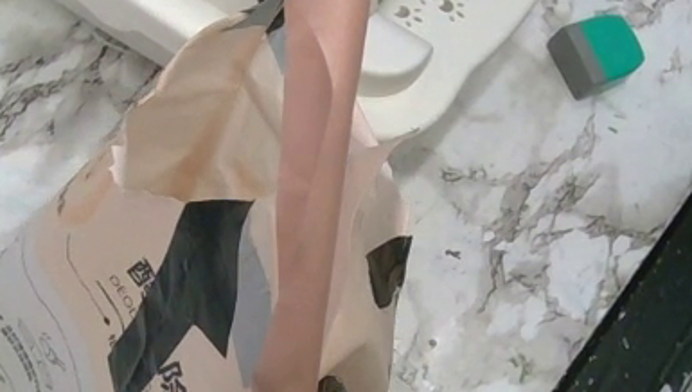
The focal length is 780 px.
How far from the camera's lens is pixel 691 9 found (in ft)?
1.858

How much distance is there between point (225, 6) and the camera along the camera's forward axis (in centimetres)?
34.4

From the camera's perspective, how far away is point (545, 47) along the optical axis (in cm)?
51.1

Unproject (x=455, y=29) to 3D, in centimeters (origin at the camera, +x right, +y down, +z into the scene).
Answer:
(5.3, -7.9, 38.5)

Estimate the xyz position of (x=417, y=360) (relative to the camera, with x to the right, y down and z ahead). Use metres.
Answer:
(0.038, 0.088, 0.408)

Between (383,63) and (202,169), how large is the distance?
0.571 ft

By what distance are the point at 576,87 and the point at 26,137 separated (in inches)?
12.81

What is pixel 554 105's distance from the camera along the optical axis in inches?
19.62

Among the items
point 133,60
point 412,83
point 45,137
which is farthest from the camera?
point 133,60

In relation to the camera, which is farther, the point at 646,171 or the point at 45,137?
the point at 646,171

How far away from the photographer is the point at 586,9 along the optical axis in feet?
1.753

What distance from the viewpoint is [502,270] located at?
0.445 metres

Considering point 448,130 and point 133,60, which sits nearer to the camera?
point 133,60

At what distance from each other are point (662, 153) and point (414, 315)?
0.706 ft

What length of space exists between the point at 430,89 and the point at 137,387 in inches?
8.77

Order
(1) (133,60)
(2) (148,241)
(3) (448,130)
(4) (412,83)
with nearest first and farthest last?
(2) (148,241), (4) (412,83), (1) (133,60), (3) (448,130)

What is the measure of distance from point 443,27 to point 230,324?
25.4 centimetres

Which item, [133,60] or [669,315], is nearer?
[133,60]

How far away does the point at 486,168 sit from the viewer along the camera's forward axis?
0.465m

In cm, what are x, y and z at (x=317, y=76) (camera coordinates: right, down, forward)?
(-0.3, -1.3, 9.1)

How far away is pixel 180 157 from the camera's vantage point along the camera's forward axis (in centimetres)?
19.1

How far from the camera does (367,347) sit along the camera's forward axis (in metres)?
0.158

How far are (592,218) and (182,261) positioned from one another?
35.0cm
